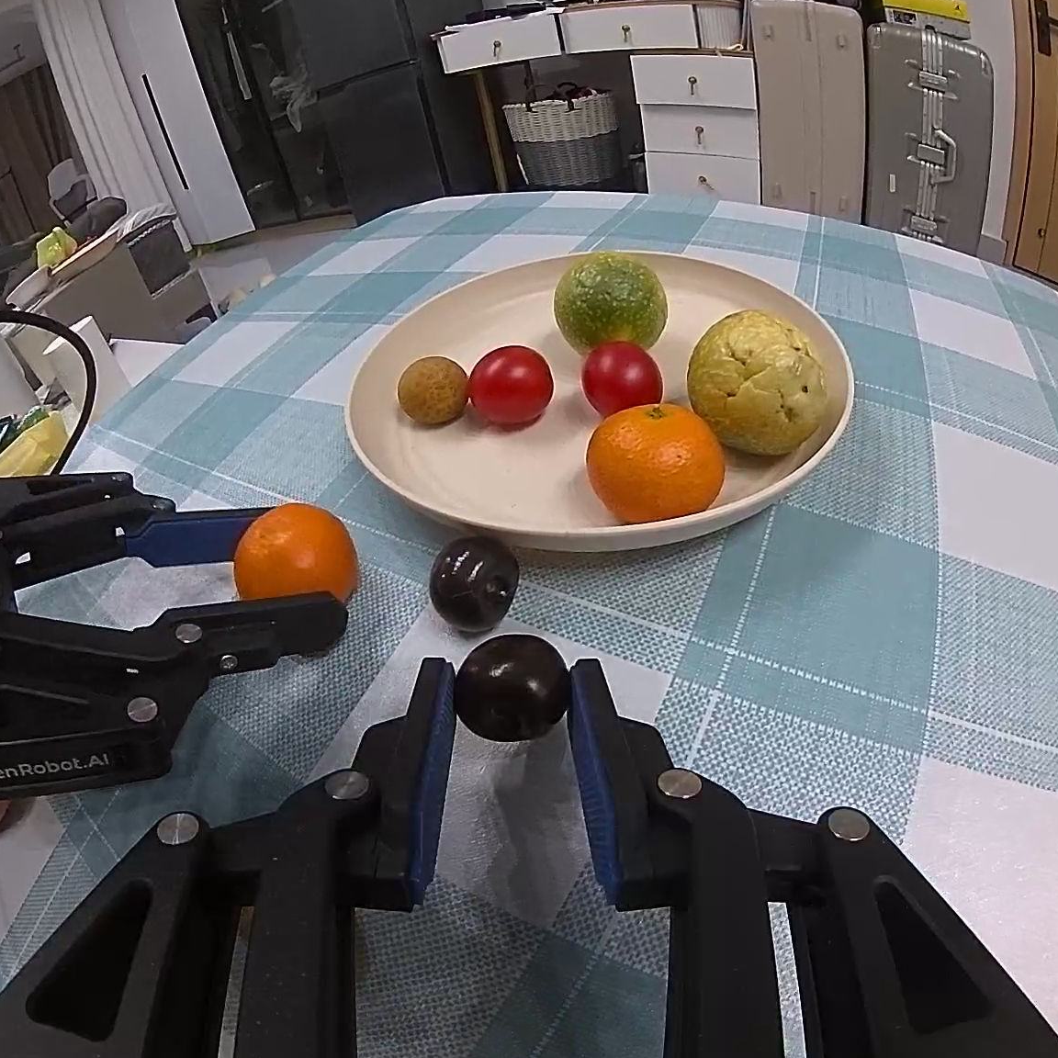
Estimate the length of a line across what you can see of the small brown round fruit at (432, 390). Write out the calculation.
Actual size ≈ 2.7 cm
Edge pixels: (432, 356), (432, 424)
Size in pixels = 424 - 356 = 68 px
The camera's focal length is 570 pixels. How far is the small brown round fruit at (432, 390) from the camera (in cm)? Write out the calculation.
Depth = focal length * actual size / size in pixels = 570 * 2.7 / 68 = 22.6 cm
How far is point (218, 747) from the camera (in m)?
0.15
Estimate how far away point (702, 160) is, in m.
1.25
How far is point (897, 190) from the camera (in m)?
0.97
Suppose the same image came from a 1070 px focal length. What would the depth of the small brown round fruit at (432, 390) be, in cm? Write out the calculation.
Depth = focal length * actual size / size in pixels = 1070 * 2.7 / 68 = 42.5 cm
